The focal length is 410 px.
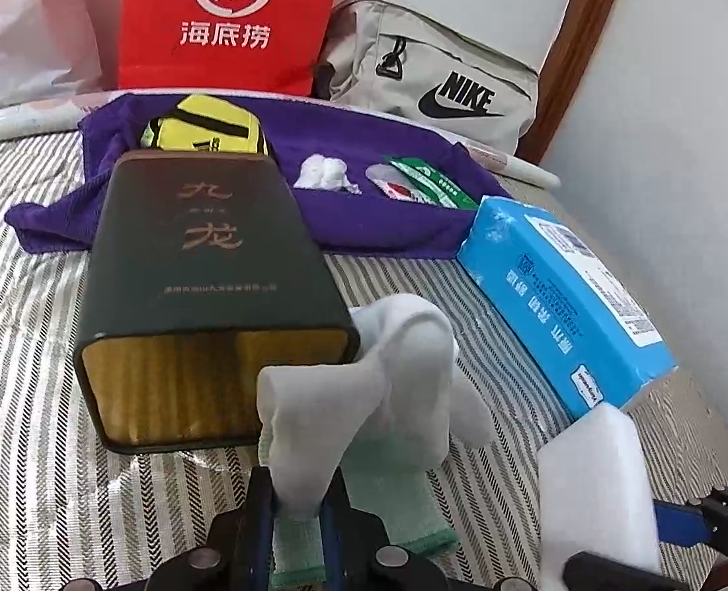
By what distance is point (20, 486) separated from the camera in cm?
9.0

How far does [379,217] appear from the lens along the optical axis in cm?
24.5

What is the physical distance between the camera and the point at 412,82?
1.517 feet

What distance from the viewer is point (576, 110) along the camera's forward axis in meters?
0.668

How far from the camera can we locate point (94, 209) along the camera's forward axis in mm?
168

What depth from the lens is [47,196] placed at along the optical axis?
0.702 ft

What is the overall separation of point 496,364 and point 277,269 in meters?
0.156

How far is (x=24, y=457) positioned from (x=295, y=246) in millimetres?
124

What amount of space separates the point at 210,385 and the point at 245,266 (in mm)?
36

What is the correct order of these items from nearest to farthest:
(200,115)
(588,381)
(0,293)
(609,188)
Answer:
(0,293) < (588,381) < (200,115) < (609,188)

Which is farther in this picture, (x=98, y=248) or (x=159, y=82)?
(x=159, y=82)

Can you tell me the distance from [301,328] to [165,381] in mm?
40

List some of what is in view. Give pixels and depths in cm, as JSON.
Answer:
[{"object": "white glove", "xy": [406, 367], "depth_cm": 11.6}, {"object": "green packet", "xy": [423, 182], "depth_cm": 35.4}, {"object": "small white cloth", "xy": [323, 170], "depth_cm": 28.3}, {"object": "green cuff", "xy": [393, 499], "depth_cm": 13.0}, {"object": "purple cloth", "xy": [367, 221], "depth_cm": 24.2}, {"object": "yellow pouch", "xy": [204, 125], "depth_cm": 24.3}]

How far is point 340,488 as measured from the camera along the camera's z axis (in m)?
0.097

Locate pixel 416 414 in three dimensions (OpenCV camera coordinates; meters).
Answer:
(0.017, 0.037, 0.124)

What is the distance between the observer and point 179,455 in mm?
124

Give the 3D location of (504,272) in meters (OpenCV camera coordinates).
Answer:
(0.092, -0.018, 0.258)

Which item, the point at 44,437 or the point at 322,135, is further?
the point at 322,135
